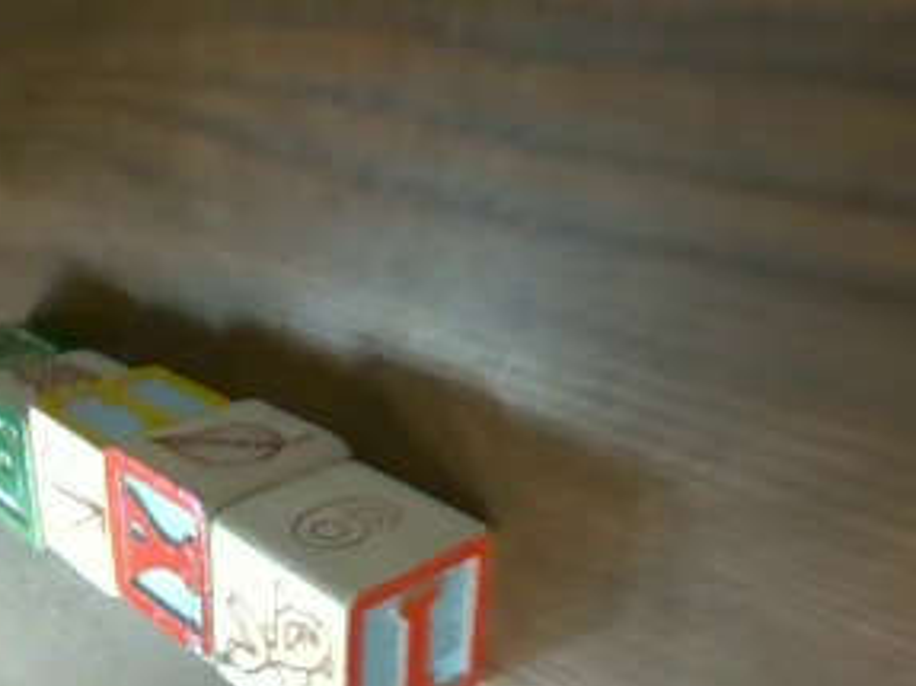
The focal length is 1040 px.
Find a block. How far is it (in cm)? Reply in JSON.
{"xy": [349, 559], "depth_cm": 14.4}
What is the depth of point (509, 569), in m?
0.15
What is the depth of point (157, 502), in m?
0.17
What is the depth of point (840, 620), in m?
0.12
